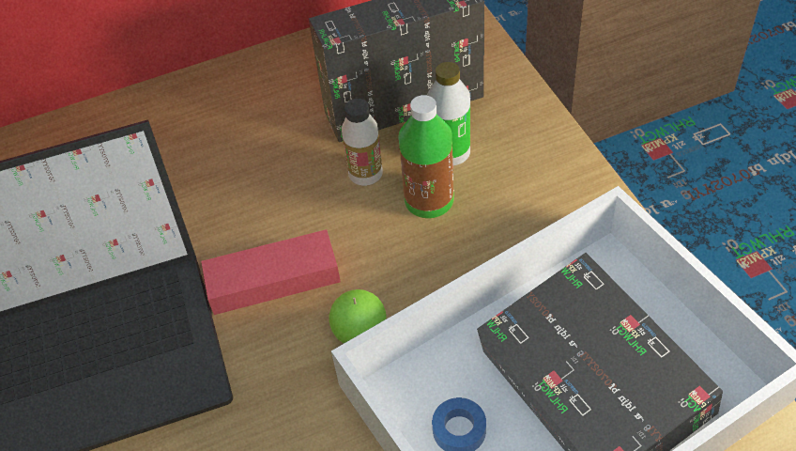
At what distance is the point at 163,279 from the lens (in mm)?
1173

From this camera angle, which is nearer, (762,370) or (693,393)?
(693,393)

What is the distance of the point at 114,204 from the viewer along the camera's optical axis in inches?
44.19

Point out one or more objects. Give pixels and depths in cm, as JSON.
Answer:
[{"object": "box", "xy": [395, 54], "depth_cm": 123.1}]

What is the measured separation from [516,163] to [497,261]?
233 millimetres

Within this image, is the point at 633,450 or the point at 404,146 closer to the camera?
the point at 633,450

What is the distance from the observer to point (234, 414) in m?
1.065

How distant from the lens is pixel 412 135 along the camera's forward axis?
44.26 inches

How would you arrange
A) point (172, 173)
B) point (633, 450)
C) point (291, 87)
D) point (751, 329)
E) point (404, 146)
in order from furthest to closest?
point (291, 87), point (172, 173), point (404, 146), point (751, 329), point (633, 450)

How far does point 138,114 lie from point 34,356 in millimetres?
413

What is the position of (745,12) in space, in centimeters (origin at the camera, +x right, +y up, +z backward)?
(83.7, 51.2, -228.1)

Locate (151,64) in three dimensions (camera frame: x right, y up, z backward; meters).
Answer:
(-0.365, 0.238, -1.404)

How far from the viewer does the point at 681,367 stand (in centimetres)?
97.2

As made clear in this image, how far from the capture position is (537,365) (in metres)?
1.005

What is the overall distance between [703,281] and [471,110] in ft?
1.416

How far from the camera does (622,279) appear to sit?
1.140 m

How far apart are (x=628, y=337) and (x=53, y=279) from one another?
679mm

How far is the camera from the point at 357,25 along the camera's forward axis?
47.40 inches
